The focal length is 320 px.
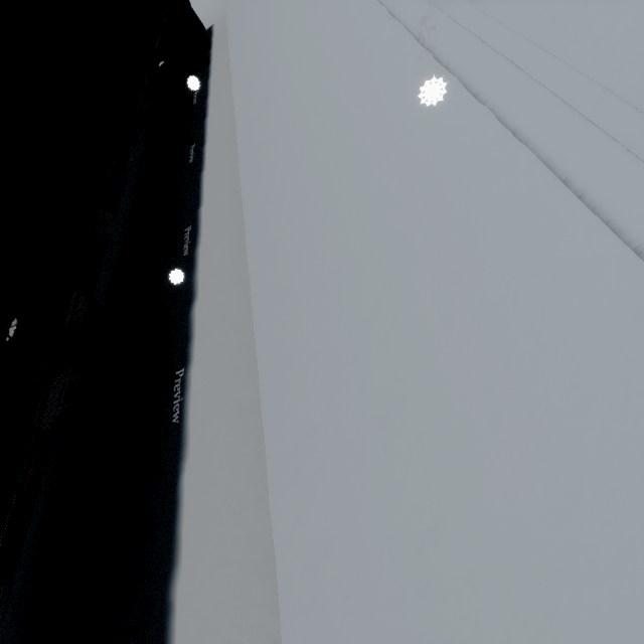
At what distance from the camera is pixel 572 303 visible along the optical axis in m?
1.78

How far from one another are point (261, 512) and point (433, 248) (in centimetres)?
246

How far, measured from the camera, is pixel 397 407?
6.50 ft

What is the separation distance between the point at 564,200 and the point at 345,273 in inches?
59.5

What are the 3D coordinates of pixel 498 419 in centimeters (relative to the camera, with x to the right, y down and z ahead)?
(94, 52, 171)

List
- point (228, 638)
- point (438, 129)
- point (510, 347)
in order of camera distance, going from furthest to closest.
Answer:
point (438, 129) > point (228, 638) > point (510, 347)

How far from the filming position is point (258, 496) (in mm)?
2658

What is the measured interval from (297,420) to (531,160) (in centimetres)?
246

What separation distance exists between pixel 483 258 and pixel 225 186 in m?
4.38

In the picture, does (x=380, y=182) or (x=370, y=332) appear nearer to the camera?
(x=370, y=332)

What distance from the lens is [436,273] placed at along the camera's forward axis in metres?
2.25

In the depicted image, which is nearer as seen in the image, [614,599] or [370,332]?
[614,599]

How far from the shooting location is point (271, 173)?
3801 millimetres

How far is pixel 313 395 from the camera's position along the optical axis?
228 centimetres

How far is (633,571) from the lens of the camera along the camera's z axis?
1276 millimetres

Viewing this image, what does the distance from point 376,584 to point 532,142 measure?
2961 millimetres

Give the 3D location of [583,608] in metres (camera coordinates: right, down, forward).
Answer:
(1.05, 1.16, 1.30)

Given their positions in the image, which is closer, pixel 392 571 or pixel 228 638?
pixel 392 571

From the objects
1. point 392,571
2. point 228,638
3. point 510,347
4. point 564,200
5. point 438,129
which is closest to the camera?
point 392,571

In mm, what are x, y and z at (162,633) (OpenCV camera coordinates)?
(-1261, 2461, 2545)

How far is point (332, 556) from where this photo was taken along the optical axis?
180cm

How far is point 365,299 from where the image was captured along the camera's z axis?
2428mm

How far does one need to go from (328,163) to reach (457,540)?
3315mm
